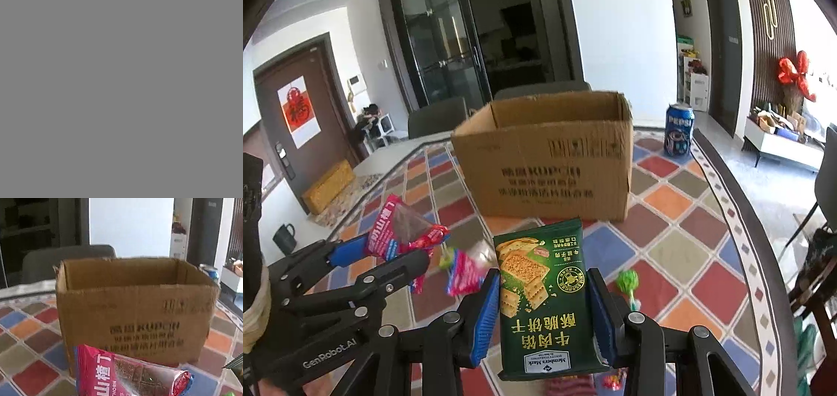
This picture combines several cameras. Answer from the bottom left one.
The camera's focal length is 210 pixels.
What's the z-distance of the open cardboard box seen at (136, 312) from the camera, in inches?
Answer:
Approximately 10.6in.
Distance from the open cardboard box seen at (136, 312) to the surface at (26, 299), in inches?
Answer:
Just about 18.0in.
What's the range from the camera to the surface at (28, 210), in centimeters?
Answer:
Depth: 305.4cm.
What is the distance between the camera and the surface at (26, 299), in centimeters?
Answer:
It's about 59.8cm away.
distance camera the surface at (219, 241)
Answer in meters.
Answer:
About 2.539m.
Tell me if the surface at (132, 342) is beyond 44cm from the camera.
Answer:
No
